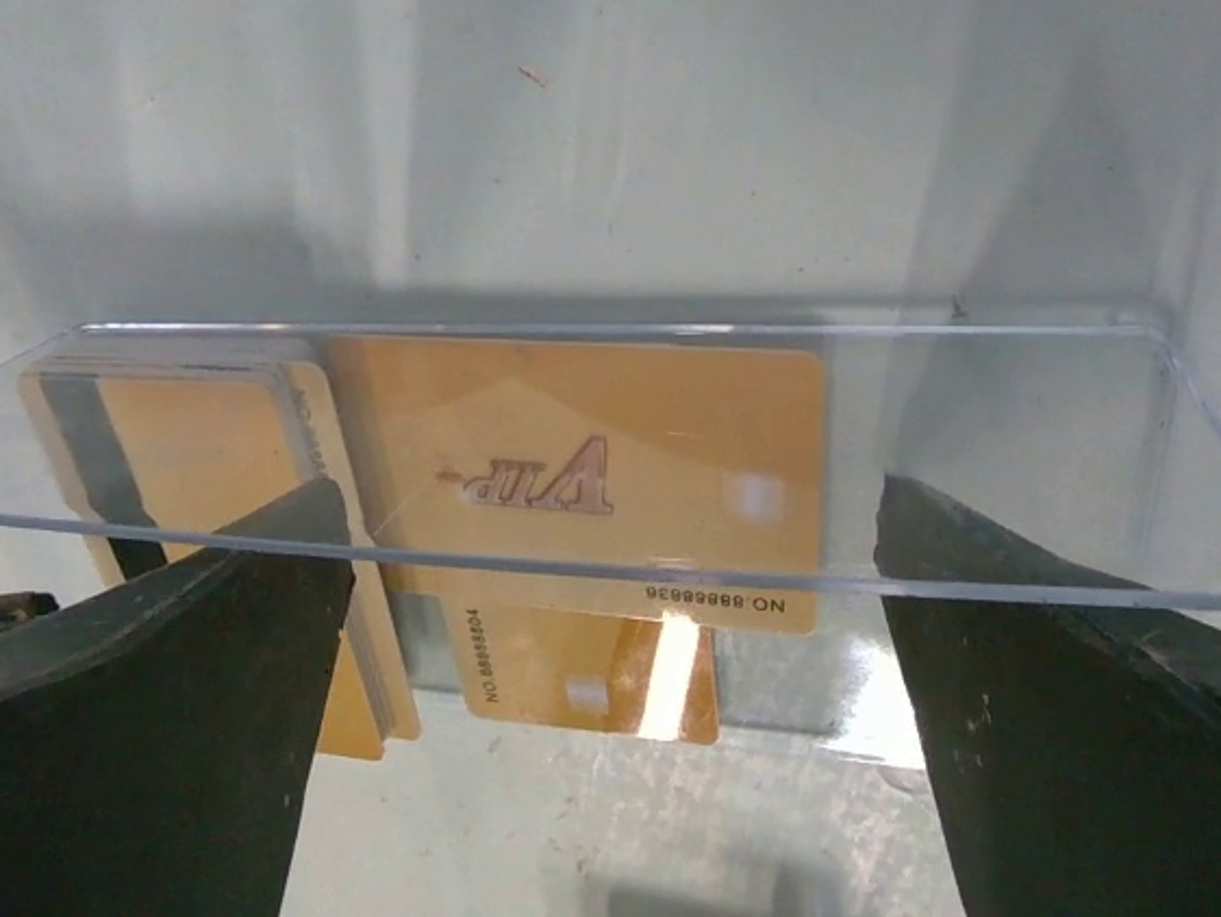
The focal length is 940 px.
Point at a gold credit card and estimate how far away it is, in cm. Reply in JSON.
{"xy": [559, 668], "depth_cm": 18.8}
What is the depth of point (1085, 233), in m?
0.129
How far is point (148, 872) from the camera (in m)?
0.086
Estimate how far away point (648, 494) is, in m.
0.164
